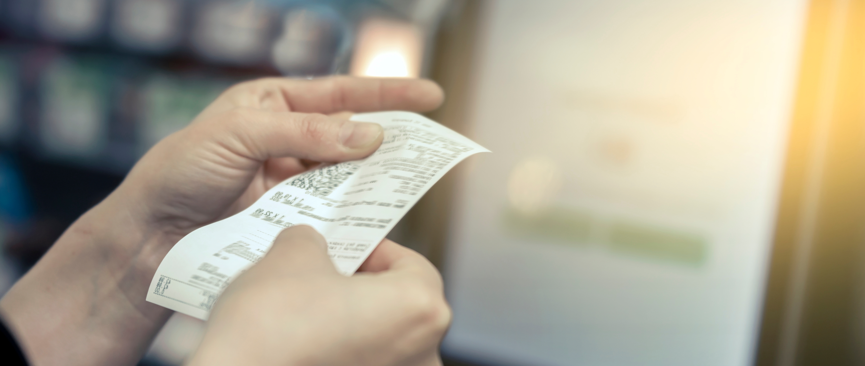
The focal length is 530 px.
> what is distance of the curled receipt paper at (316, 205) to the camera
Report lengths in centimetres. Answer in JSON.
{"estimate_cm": 24.4}
